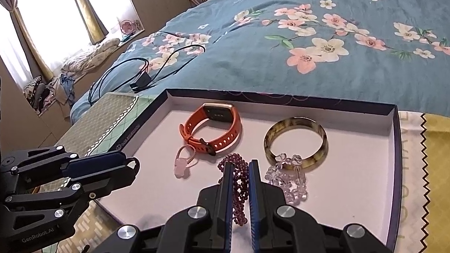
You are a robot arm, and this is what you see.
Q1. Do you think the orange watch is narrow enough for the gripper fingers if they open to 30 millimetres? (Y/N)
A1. N.

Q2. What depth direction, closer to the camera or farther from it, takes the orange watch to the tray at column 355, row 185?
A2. Closer.

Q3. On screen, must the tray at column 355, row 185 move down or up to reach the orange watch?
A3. Up.

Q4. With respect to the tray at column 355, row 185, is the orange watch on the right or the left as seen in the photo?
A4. Left.

